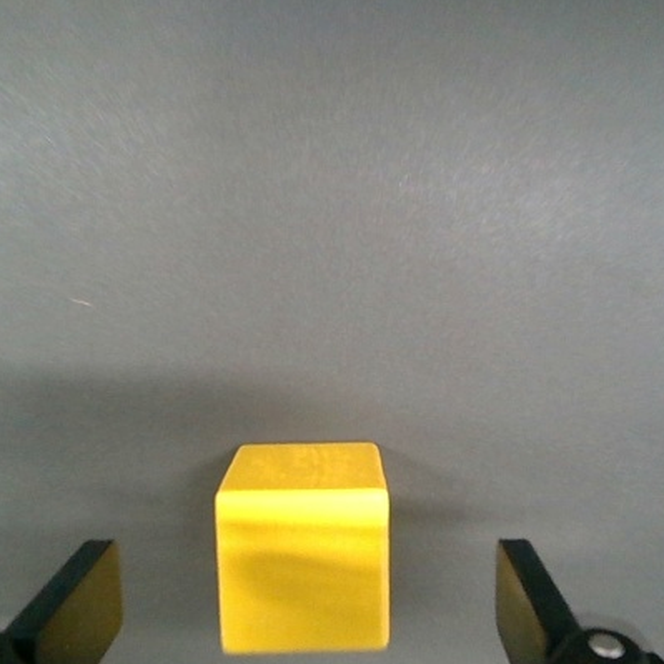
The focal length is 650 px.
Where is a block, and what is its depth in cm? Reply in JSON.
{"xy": [302, 508], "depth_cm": 17.6}
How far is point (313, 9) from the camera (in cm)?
22.0
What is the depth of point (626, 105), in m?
0.23
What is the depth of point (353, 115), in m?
0.22
